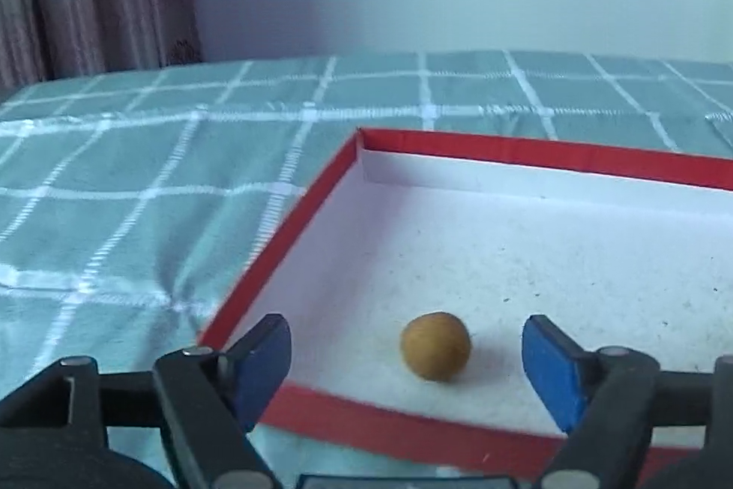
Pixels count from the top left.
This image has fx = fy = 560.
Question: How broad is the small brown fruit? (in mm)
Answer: 27

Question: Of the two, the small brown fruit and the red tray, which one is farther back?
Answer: red tray

